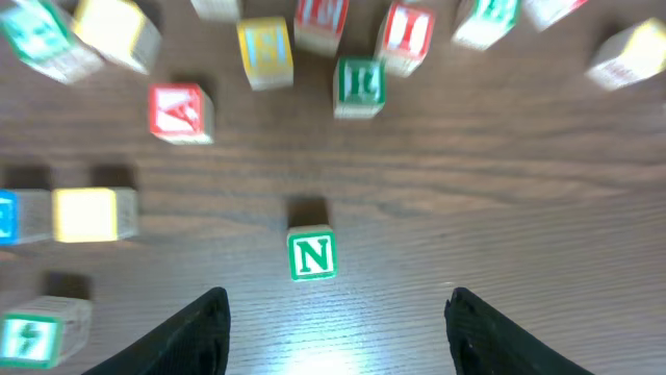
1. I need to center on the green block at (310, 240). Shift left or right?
left
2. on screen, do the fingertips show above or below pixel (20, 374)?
above
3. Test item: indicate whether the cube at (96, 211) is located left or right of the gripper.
left
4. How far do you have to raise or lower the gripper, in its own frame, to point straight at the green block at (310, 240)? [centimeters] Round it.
down 5
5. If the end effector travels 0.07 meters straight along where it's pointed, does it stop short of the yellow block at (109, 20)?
yes
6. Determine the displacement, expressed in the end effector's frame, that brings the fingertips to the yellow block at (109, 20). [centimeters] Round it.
left 13, up 7 and forward 15
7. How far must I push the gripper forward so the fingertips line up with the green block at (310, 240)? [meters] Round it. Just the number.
0.10
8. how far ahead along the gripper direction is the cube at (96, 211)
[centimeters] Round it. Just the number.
10
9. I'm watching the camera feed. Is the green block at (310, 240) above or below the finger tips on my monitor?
above
